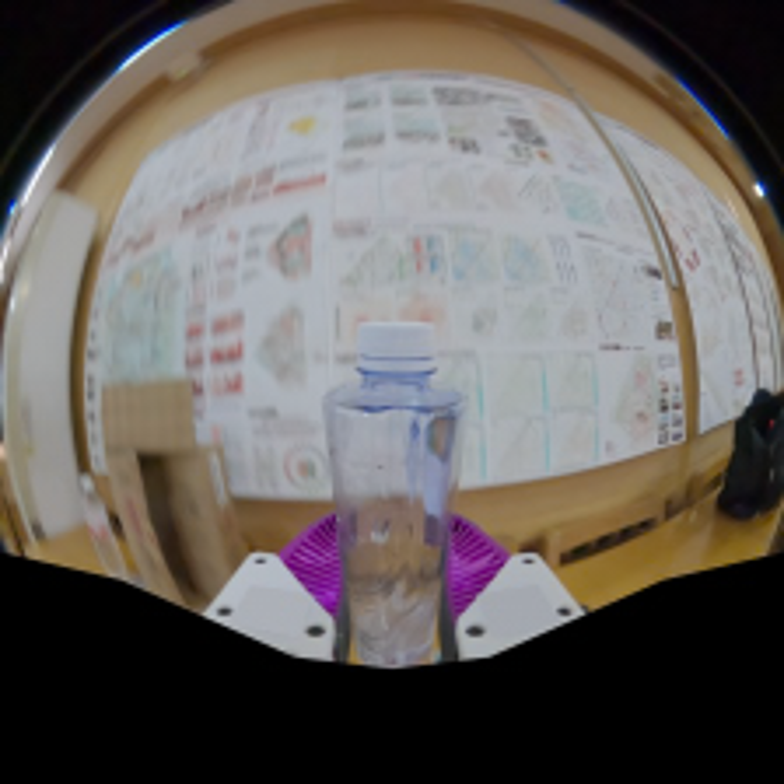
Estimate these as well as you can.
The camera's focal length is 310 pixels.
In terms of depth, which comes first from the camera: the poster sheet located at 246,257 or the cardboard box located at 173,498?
cardboard box
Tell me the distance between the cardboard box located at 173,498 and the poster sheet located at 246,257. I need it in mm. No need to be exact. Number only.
481
